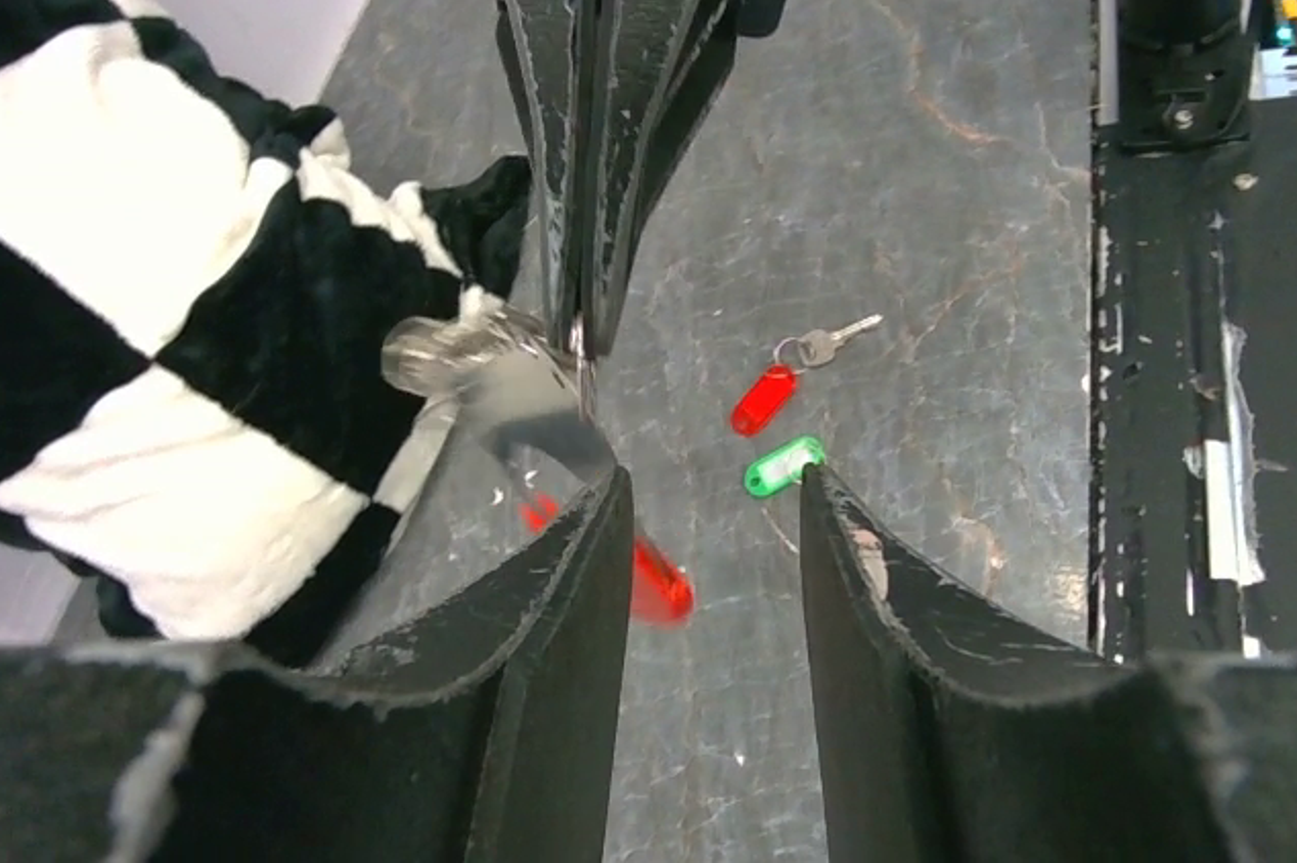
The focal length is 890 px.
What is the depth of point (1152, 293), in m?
0.48
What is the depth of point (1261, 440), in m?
0.42
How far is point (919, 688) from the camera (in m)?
0.06
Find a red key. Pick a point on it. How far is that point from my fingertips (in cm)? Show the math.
Where the fingertips would meet: at (712, 486), depth ≈ 14.9 cm
Red key: at (755, 412), depth ≈ 52.5 cm
Forward = object depth − fingertip depth = 52.5 − 14.9 = 37.6 cm
Right of the fingertips ≈ 2.1 cm
Down from the fingertips ≈ 0.3 cm
Straight-line distance = √(forward² + right² + down²) = √(37.6² + 2.1² + 0.3²) = 37.7 cm
